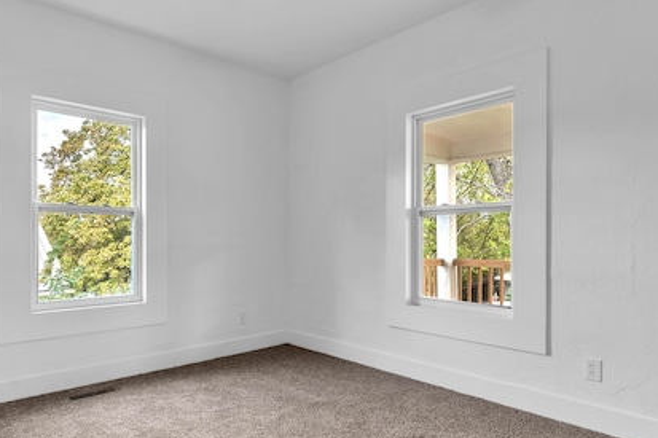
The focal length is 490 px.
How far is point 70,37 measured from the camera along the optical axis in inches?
130

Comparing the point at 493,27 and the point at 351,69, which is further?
the point at 351,69

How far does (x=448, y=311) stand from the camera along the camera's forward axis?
3443 millimetres

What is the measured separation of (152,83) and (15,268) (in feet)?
5.55

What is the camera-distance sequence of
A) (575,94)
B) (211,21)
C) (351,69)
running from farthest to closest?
1. (351,69)
2. (211,21)
3. (575,94)

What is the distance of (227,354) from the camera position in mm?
4112

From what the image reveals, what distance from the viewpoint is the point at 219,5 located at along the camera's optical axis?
3354 millimetres

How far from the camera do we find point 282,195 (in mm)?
4684

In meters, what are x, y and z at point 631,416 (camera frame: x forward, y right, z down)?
(2.60, 1.53, 1.02)

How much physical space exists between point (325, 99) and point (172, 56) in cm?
132

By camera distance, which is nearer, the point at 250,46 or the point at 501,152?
the point at 501,152

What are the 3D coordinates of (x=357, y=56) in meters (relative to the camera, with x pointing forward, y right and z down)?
(4.17, 0.21, -1.30)

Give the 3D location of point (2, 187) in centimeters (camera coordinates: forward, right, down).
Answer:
(291, -203, -20)

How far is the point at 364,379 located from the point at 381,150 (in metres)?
1.74

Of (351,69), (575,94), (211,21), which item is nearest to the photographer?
(575,94)

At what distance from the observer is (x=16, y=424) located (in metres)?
2.47

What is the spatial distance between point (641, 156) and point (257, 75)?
3.06 m

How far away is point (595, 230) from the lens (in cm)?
281

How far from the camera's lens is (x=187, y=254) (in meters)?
3.92

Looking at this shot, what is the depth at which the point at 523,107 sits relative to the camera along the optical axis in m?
3.13

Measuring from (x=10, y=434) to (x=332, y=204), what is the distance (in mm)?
2851

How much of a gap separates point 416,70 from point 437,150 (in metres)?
0.59

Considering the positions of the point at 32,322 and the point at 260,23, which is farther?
the point at 260,23
